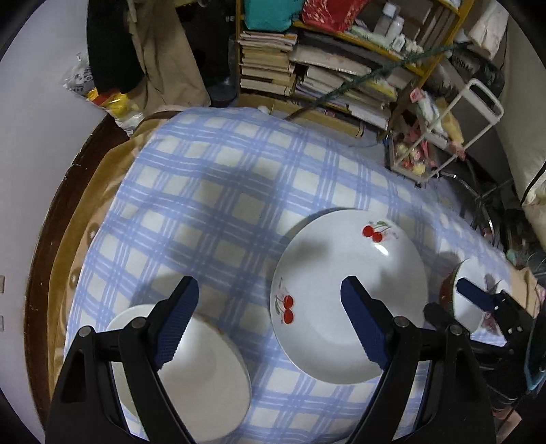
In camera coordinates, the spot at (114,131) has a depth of 748 mm.
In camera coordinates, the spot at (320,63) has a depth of 585 mm.
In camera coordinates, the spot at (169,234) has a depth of 215 mm.
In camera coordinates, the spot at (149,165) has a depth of 254 mm.
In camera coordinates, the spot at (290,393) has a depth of 170 mm.
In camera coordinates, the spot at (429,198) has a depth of 294 mm.
